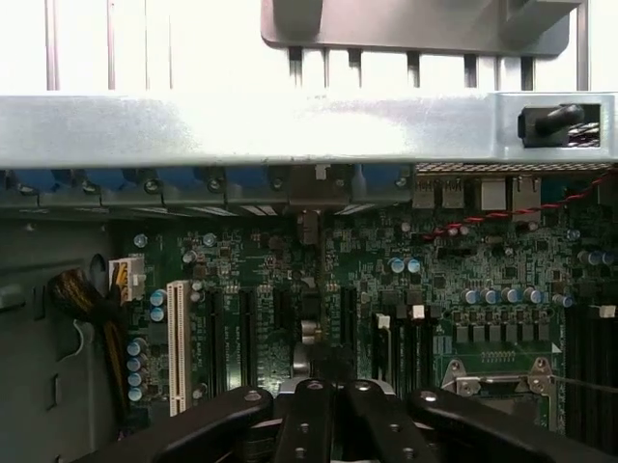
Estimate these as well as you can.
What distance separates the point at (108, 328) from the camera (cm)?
21.2 centimetres
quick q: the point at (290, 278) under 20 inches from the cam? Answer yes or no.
yes
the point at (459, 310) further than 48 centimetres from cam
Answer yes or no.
no
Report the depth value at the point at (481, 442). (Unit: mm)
87 millimetres
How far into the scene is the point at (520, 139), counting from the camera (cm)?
8.8 centimetres
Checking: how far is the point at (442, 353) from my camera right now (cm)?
23.9 centimetres
